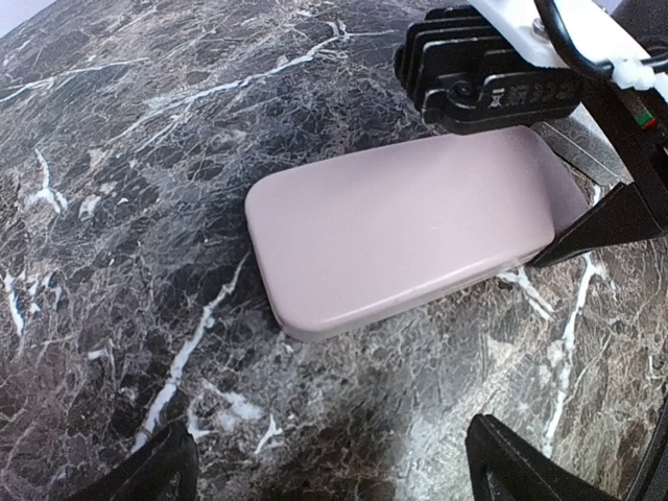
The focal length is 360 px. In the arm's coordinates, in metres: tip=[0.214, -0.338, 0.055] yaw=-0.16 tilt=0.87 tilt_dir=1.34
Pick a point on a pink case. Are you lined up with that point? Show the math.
Pink case: pixel (365, 235)
Where the gripper would land if lowered vertically: (324, 433)
Error right in the picture ≈ 0.015 m
Error up in the picture ≈ 0.075 m
Picture right, in the arm's axes = (cos(yaw), sin(yaw)) = (cos(-0.16), sin(-0.16)) = (0.987, -0.159)
Picture up, in the arm's axes = (-sin(yaw), cos(yaw)) = (0.159, 0.987)
Move = error right · picture right + error up · picture up = 0.015 · (0.987, -0.159) + 0.075 · (0.159, 0.987) = (0.027, 0.072) m
Goal = tip + move = (0.214, -0.338) + (0.027, 0.072) = (0.241, -0.266) m
Length of the move = √(0.027² + 0.072²) = 0.077 m
Lined up (within 0.02 m)? 0.077 ≥ 0.02, so no
